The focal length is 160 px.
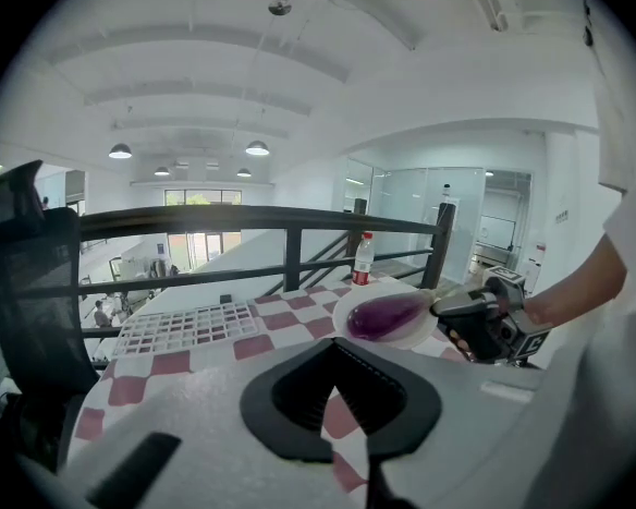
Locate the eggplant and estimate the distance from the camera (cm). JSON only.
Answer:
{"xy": [386, 314], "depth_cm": 18.8}

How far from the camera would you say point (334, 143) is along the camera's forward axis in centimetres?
293.1

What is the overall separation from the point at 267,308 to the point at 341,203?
3671 millimetres

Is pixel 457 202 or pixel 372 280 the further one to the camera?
pixel 457 202

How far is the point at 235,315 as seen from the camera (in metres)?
0.421

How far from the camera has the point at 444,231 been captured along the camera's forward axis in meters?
1.515

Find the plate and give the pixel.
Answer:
(413, 339)

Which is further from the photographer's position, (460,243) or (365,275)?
(460,243)

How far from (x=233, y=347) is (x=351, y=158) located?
171.21 inches

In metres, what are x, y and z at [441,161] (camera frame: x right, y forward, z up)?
(2.764, 2.922, 2.158)

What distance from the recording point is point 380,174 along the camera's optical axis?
4327mm

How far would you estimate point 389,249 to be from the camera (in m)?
4.448

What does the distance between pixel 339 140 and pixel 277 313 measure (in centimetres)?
338.4

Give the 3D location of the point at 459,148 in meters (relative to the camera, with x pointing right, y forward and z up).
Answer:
(2.945, 2.483, 2.314)

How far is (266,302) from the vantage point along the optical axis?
19.93 inches

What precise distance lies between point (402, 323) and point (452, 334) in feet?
0.364

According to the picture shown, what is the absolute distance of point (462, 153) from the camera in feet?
8.117

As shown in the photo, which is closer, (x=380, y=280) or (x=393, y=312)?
(x=393, y=312)

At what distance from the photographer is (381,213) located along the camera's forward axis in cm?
461.0
